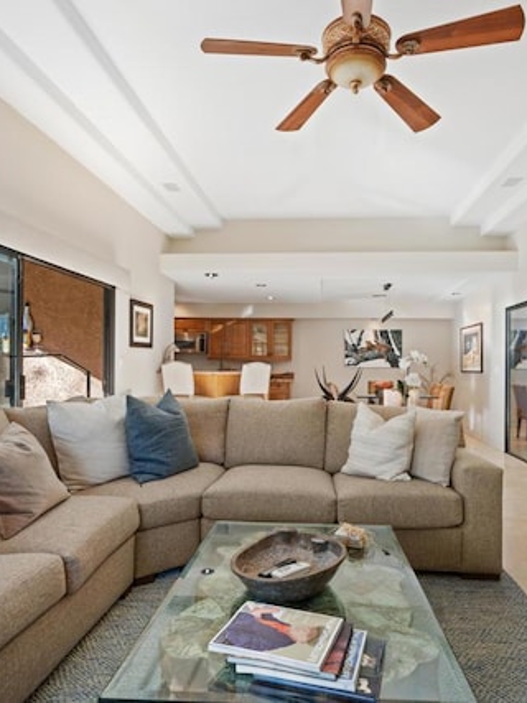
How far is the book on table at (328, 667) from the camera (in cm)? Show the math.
Opposite edges: (231, 665), (353, 627)
Real span ≈ 31.8 cm
Span in pixels = √((353 - 231)² + (665 - 627)²) = 128 px
Focal length ≈ 480 px
Depth = focal length · real span / span in pixels = 480 · 31.8 / 128 = 119.2 cm
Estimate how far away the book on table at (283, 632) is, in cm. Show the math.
Opposite edges: (222, 626), (332, 647)
Real span ≈ 29.9 cm
Span in pixels = √((332 - 222)² + (647 - 626)²) = 112 px
Depth = focal length · real span / span in pixels = 480 · 29.9 / 112 = 128.1 cm
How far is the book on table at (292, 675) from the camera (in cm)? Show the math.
Opposite edges: (227, 658), (361, 670)
Real span ≈ 32.4 cm
Span in pixels = √((361 - 227)² + (670 - 658)²) = 135 px
Depth = focal length · real span / span in pixels = 480 · 32.4 / 135 = 115.2 cm
